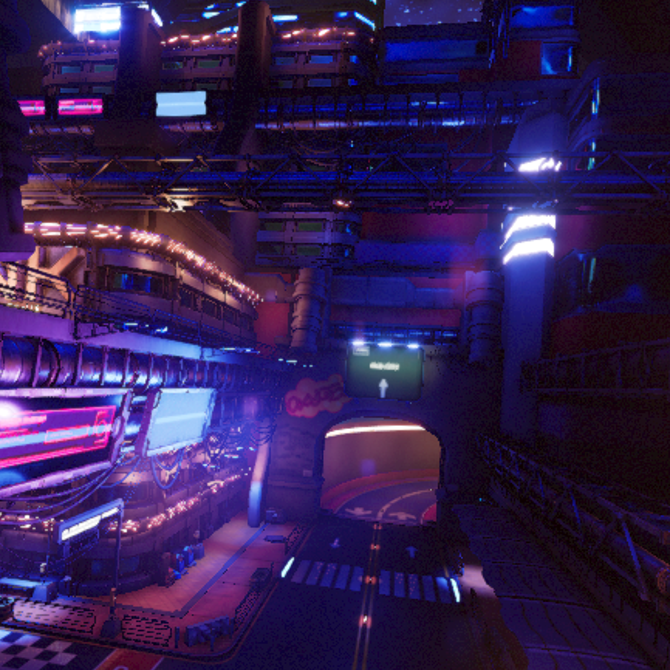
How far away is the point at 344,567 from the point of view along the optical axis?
125ft

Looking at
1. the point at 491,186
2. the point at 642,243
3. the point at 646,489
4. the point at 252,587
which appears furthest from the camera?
the point at 642,243

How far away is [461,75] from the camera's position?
6296 centimetres

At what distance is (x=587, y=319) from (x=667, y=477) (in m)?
13.3

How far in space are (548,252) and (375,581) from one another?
32.0 m

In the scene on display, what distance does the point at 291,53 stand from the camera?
65302 millimetres

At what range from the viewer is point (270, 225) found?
2509 inches

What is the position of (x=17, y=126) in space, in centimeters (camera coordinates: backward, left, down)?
(-1258, 805, -525)

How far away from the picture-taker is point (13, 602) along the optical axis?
2557cm

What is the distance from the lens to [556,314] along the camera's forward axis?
148ft

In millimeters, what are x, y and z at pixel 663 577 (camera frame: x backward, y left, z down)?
(-14128, -9341, 6972)

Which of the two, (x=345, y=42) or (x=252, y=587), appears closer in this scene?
(x=252, y=587)

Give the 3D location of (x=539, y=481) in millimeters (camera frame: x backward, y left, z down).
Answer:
(-25926, -10629, 7751)

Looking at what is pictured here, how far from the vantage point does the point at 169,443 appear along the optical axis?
76.4 ft

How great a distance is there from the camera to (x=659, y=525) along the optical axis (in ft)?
55.4

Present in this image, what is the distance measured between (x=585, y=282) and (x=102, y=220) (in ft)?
120

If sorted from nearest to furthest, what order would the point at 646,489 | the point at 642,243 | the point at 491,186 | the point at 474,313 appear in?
the point at 491,186, the point at 646,489, the point at 642,243, the point at 474,313

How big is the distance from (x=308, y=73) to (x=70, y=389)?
60.3 m

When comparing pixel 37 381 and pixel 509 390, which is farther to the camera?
pixel 509 390

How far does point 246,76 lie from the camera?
192ft

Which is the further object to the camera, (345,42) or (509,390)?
(345,42)

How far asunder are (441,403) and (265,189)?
30.2 meters

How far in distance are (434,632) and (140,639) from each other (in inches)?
664
